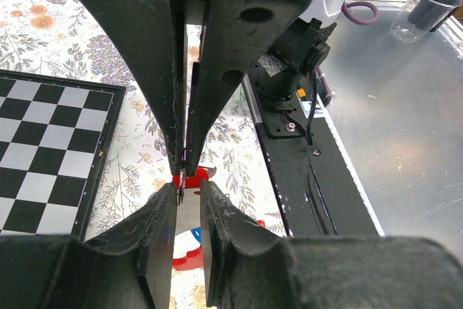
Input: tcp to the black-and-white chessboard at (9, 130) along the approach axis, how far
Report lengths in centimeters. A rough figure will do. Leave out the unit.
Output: 18
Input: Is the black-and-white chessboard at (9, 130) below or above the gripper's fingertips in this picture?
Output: above
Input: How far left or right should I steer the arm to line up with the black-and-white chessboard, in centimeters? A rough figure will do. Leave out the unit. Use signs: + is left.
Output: +23
